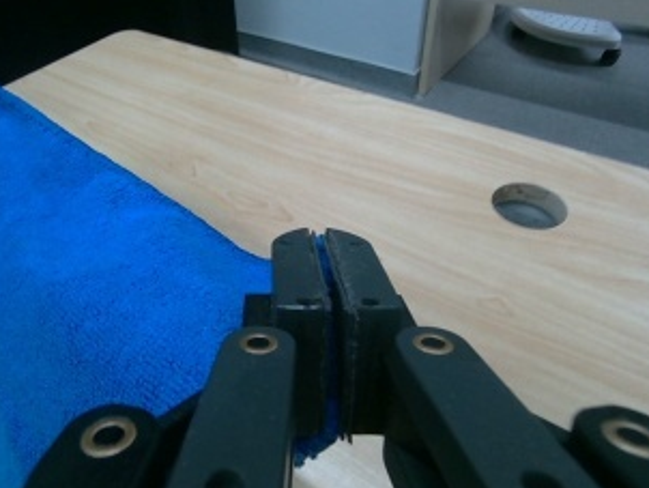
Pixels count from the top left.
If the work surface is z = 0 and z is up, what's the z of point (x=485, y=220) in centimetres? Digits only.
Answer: 0.0
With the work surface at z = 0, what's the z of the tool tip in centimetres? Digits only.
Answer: 15.0
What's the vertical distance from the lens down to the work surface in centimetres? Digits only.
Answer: 23.5
